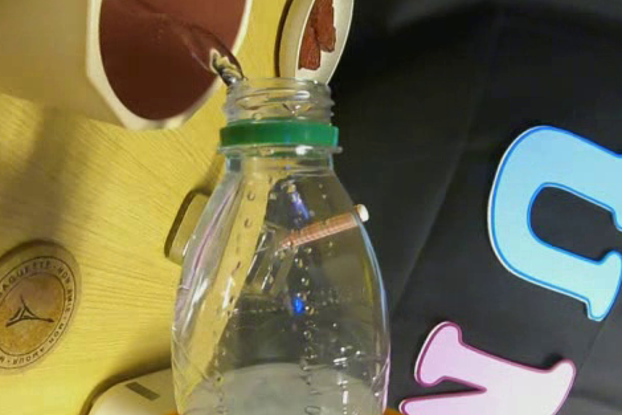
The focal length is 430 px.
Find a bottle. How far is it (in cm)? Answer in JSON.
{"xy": [279, 325], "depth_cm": 9.7}
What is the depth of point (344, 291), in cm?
10.0
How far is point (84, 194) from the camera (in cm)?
24.7
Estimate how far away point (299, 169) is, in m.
0.103
